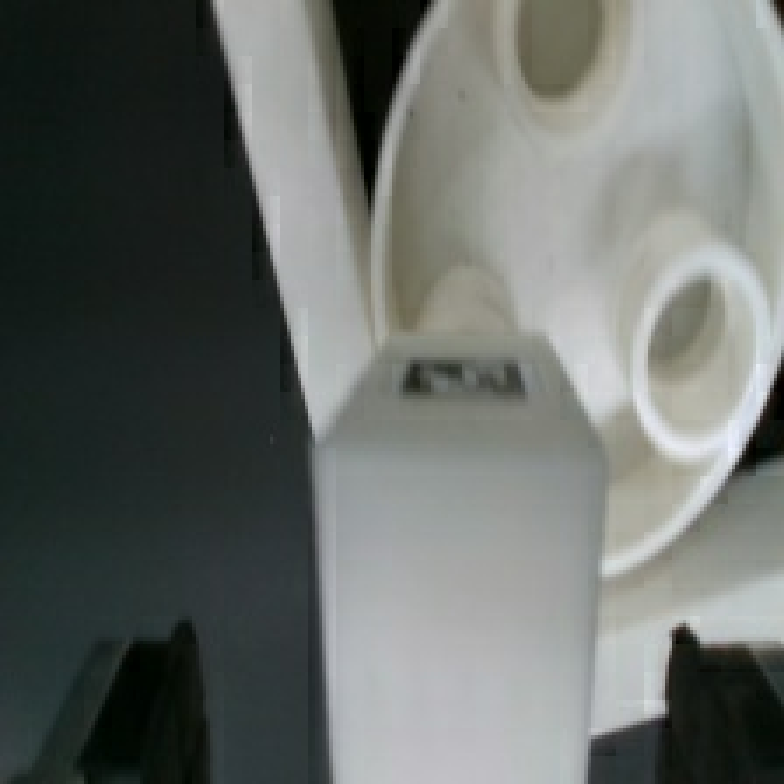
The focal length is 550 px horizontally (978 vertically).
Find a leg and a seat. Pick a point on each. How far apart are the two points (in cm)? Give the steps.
Leg: pixel (467, 491), depth ≈ 6.8 cm
Seat: pixel (491, 176), depth ≈ 15.2 cm
Gap across the image ≈ 4.3 cm
Depth gap = 15.2 − 6.8 = 8.4 cm
Distance = √(gap across the image² + depth gap²) = √(4.3² + 8.4²) = 9.4 cm
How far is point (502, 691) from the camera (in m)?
0.07
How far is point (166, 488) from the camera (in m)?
0.19
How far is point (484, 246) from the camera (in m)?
0.16
